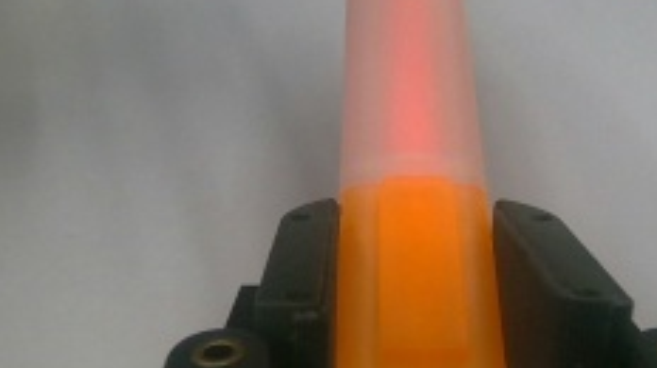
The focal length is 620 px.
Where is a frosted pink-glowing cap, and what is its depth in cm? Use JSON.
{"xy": [409, 86], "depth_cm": 10.0}
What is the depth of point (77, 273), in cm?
17.4
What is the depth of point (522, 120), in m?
0.19
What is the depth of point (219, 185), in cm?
18.7
